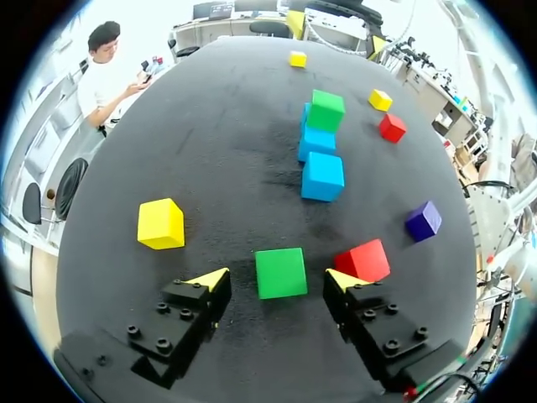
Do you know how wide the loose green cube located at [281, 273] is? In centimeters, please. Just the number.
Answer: 3.0
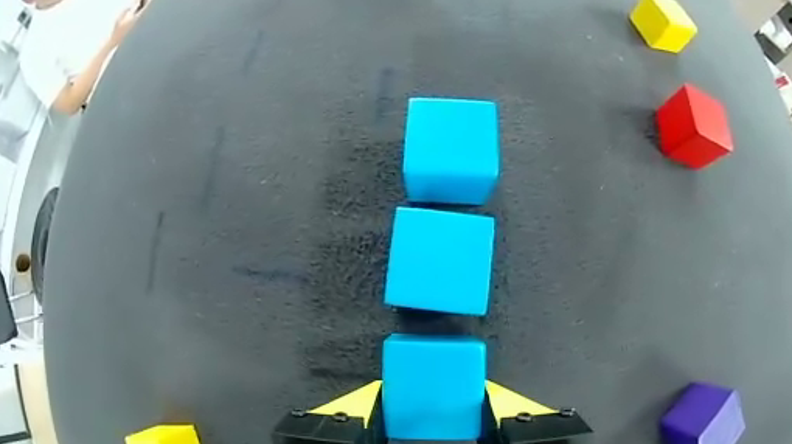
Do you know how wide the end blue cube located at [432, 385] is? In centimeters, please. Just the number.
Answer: 2.9
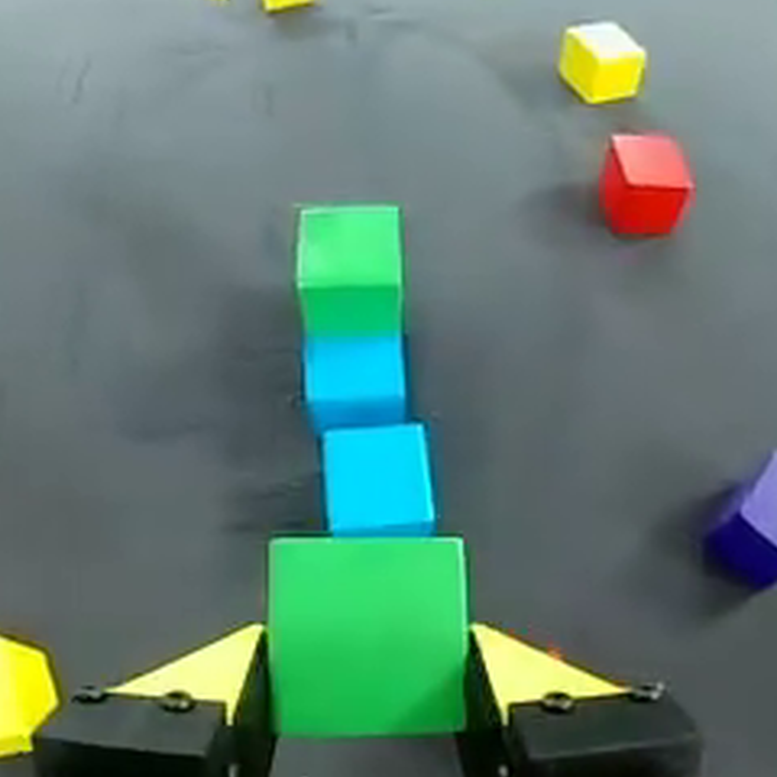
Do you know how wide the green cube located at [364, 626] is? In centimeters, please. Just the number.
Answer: 3.2
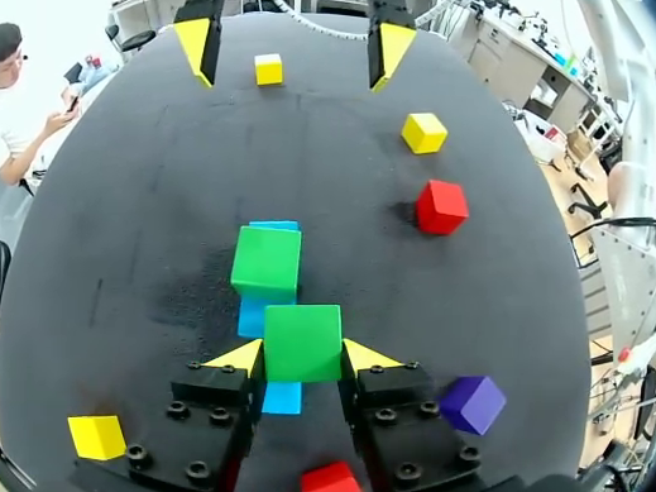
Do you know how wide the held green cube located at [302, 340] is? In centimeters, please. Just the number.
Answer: 3.2
